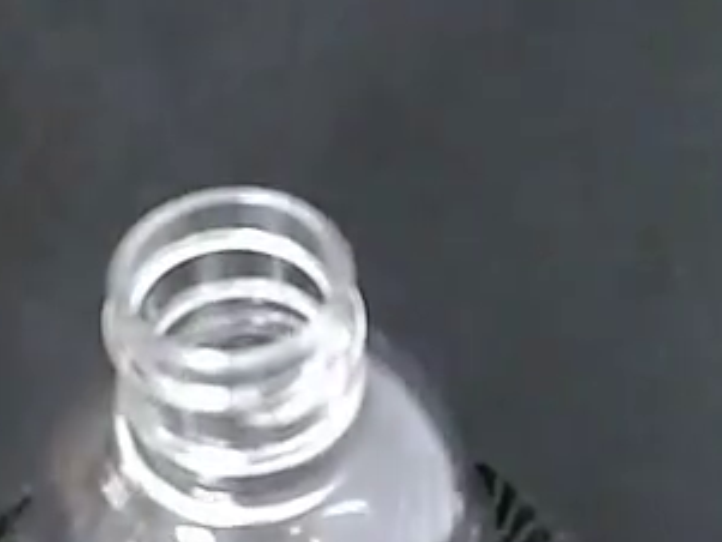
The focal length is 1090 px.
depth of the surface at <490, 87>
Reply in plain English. Along the camera's viewing axis, the surface at <490, 87> is 7.0 inches out.
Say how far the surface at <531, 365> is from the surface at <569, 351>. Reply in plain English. The surface at <569, 351> lies at a distance from the surface at <531, 365> of about 0.3 inches.
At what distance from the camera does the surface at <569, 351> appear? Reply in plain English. The distance from the camera to the surface at <569, 351> is 7.2 inches.
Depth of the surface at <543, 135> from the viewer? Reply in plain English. The camera is separated from the surface at <543, 135> by 7.1 inches.
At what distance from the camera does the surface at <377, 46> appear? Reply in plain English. The distance from the camera to the surface at <377, 46> is 6.8 inches.
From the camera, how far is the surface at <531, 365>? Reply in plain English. The surface at <531, 365> appears at a camera distance of 7.1 inches.
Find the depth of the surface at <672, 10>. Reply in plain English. Seen from the camera, the surface at <672, 10> lies at a depth of 7.3 inches.
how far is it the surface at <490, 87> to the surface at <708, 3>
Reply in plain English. In the real scene, the surface at <490, 87> and the surface at <708, 3> are separated by 1.6 inches, point to point.
